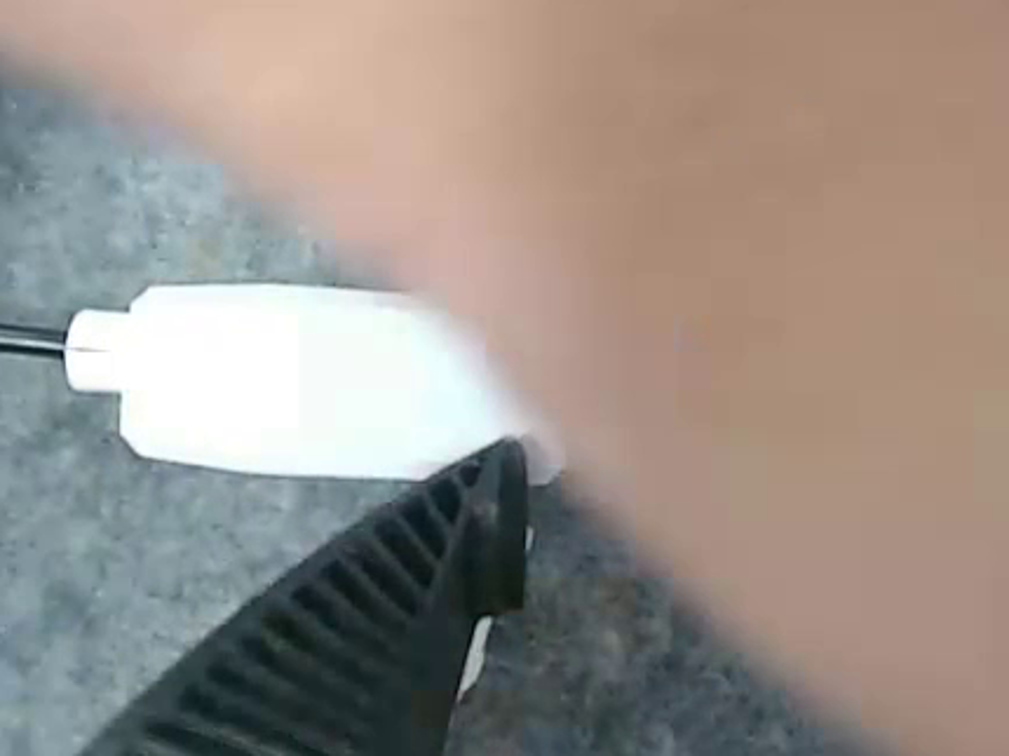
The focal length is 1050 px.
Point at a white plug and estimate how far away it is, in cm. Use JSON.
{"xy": [280, 374], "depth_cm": 13.7}
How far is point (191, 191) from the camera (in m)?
0.143
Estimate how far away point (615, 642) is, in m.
0.144
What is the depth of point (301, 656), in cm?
9.7
